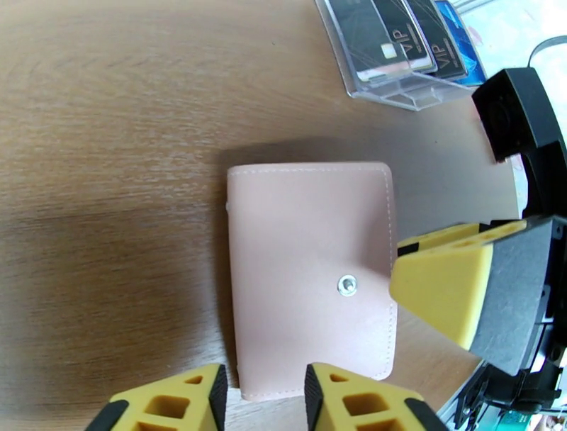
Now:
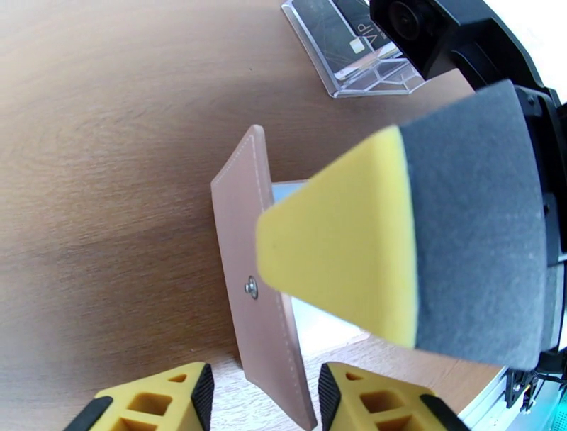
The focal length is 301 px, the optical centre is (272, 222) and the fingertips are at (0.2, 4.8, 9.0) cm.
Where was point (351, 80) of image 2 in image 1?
[373, 84]
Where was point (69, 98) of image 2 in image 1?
[58, 28]
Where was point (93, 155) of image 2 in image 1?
[72, 102]
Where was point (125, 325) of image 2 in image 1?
[87, 330]
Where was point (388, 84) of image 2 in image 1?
[404, 97]
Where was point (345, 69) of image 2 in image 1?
[370, 71]
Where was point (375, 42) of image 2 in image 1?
[409, 53]
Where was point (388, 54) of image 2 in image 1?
[419, 68]
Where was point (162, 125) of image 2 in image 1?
[164, 81]
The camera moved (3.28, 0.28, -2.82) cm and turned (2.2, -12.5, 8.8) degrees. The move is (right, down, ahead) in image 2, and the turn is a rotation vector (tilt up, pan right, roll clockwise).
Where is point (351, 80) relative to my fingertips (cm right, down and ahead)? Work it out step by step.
Same point in image 1: (373, 84)
Lens distortion: small
With the camera's turn undone = (373, 84) rotated by (-2.2, 12.5, -8.8) degrees = (426, 65)
Parallax in x = 426 − 351 = 75 px
Pixels from centre = 426 − 272 = 154 px
Depth = (focal length × move right − pixels from centre × move ahead) ÷ parallax = (301 × 3.28 − 154 × (-2.82)) ÷ 75 = (987.28 − (-434.28)) ÷ 75 = 1421.56 ÷ 75 = 19.0 cm
Right of the camera ≈ 5.6 cm
Down from the camera ≈ -10.2 cm
Offset = (right, down, depth) − fingertips = (5.6, -10.2, 19.0) − (0.2, 4.8, 9.0) = (5.4, -15.0, 10.0) cm
Is that point where the fingertips would close? no
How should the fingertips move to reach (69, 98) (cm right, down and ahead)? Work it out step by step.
Same point in image 1: (58, 28)
Lens distortion: too large to triangulate
Estimated depth ≈ 14.3 cm
Right of the camera ≈ -13.0 cm
Down from the camera ≈ -8.0 cm
Offset = (right, down, depth) − fingertips = (-13.0, -8.0, 14.3) − (0.2, 4.8, 9.0) = (-13.2, -12.8, 5.3) cm
Is that point where the fingertips would close? no
